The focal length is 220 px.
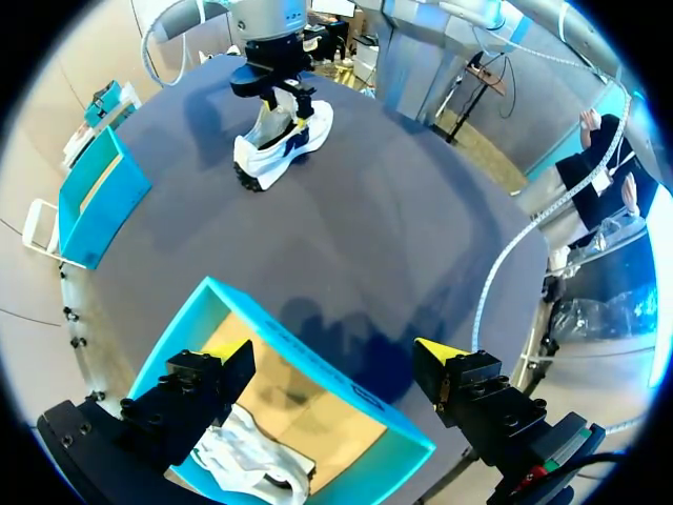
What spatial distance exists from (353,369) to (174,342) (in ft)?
0.944

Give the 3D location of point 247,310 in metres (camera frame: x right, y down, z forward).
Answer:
(-0.106, 0.065, 0.251)

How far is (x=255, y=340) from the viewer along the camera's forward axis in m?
0.343

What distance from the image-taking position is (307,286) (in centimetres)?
38.3

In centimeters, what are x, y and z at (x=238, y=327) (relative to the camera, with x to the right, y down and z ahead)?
(-16.7, 12.2, 34.7)

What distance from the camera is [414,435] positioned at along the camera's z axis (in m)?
0.203

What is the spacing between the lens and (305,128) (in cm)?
39.7

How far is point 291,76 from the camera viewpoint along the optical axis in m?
0.251

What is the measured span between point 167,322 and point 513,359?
778 millimetres

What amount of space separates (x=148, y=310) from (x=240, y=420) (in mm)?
289

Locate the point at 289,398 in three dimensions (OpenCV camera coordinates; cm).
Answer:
(-7.7, 23.9, 31.9)

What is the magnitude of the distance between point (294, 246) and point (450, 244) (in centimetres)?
32.3

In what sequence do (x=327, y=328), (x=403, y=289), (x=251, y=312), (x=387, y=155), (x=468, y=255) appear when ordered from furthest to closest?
1. (x=387, y=155)
2. (x=468, y=255)
3. (x=403, y=289)
4. (x=327, y=328)
5. (x=251, y=312)

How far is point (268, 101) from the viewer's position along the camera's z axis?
0.338m

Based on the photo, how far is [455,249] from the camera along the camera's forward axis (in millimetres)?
429

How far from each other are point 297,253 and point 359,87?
2.164 m

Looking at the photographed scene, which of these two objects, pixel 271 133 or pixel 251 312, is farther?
pixel 271 133

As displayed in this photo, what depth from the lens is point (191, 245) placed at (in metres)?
0.386

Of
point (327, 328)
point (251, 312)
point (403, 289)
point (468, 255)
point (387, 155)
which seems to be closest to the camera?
point (251, 312)

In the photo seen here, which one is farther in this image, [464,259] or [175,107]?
[175,107]

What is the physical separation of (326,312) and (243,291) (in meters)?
0.152

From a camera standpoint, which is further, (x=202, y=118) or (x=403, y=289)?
(x=202, y=118)

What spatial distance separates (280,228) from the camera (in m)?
0.411
